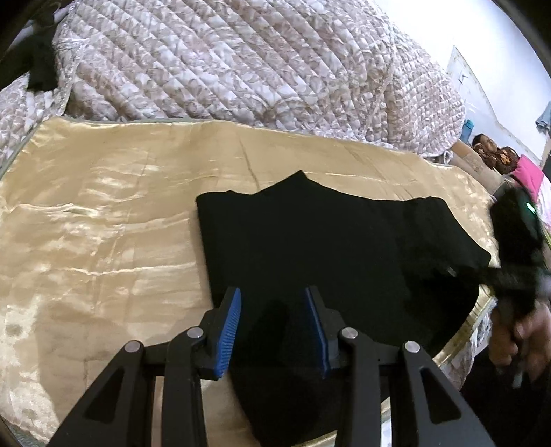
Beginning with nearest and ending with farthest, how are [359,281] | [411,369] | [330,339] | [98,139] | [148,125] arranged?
[411,369] → [330,339] → [359,281] → [98,139] → [148,125]

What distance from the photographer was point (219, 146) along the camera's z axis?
312 mm

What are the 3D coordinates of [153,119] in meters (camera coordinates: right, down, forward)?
(-0.240, -0.212, 0.341)

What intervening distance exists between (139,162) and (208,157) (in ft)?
0.327

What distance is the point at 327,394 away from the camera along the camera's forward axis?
0.092m

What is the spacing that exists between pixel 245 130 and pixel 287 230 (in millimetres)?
275

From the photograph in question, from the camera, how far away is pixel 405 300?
0.535ft

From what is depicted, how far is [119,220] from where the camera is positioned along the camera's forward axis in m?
0.171

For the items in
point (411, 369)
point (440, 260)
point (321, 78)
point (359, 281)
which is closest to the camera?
point (411, 369)

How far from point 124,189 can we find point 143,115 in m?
0.235

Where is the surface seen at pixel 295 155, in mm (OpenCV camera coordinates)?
(33, -112, 343)

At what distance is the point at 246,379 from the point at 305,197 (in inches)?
6.89

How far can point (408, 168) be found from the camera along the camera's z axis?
1.492 feet

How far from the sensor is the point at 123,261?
5.56 inches

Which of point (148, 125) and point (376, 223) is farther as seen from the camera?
point (148, 125)

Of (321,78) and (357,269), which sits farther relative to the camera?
(321,78)

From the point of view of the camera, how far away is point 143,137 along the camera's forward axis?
288 mm

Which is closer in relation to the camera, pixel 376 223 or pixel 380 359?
pixel 380 359

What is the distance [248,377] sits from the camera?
96 mm

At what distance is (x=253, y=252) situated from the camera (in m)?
0.160

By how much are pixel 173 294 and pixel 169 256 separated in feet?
0.117

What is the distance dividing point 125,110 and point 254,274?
0.420 meters

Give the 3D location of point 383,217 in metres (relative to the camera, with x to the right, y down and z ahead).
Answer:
(0.136, -0.009, 0.248)
